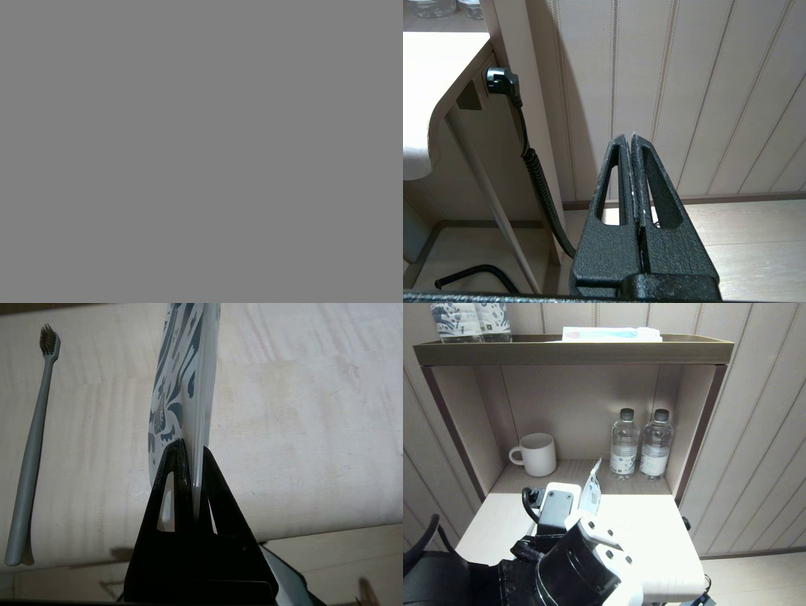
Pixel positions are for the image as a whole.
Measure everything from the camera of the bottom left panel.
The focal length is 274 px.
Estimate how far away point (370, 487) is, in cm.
19.0
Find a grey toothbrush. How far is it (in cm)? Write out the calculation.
Pixel: (31, 459)
Edges: (14, 565), (52, 329)
Span in the image = sqrt((52 - 14)^2 + (565 - 329)^2) = 239 px
Physical span: about 17.7 cm
Distance from the camera = focal length * physical span / span in the image = 274 * 17.7 / 239 = 20.3 cm
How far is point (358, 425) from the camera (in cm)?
20.0
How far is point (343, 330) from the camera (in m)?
0.222
